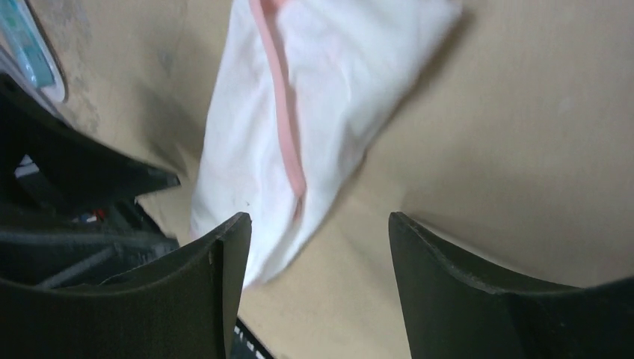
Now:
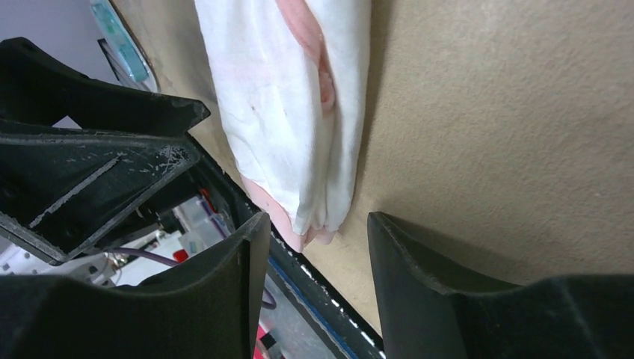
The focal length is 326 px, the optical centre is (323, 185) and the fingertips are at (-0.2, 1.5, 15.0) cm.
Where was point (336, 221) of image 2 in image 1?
[268, 276]
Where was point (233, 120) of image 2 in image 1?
[208, 203]
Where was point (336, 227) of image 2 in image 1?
[266, 280]
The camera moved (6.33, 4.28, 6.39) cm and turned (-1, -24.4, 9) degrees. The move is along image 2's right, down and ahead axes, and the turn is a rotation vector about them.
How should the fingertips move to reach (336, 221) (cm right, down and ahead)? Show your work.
In image 1: (268, 276)
Lens distortion: small
Corrected for the turn = (268, 276) rotated by (1, 24.4, -9) degrees = (424, 269)
Disparity in x = 424 - 336 = 88 px
Pixels from centre = 424 - 323 = 101 px
Depth = (focal length * move right - pixels from centre * move ahead) / disparity = (326 * 6.33 - 101 * 6.39) / 88 = (2063.58 - 645.39) / 88 = 1418.19 / 88 = 16.1 cm
Right of the camera = (x - centre x) * depth / focal length = (336 - 323) * 16.1 / 326 = 0.6 cm
Down from the camera = (y - centre y) * depth / focal length = (221 - 185) * 16.1 / 326 = 1.8 cm
From the fingertips = (right, down, depth) - fingertips = (0.6, 1.8, 16.1) - (-0.2, 1.5, 15.0) = (0.8, 0.3, 1.1) cm
Between the fingers? maybe
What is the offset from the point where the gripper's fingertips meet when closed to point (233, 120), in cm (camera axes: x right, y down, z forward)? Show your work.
In image 1: (208, 203)
Lens distortion: small
Corrected for the turn = (208, 203) rotated by (1, 24.4, -9) degrees = (354, 203)
Disparity in x = 354 - 233 = 121 px
Pixels from centre = 354 - 323 = 31 px
Depth = (focal length * move right - pixels from centre * move ahead) / disparity = (326 * 6.33 - 31 * 6.39) / 121 = (2063.58 - 198.09) / 121 = 1865.49 / 121 = 15.4 cm
Right of the camera = (x - centre x) * depth / focal length = (233 - 323) * 15.4 / 326 = -4.3 cm
Down from the camera = (y - centre y) * depth / focal length = (120 - 185) * 15.4 / 326 = -3.1 cm
From the fingertips = (right, down, depth) - fingertips = (-4.3, -3.1, 15.4) - (-0.2, 1.5, 15.0) = (-4.1, -4.6, 0.4) cm
Between the fingers? no
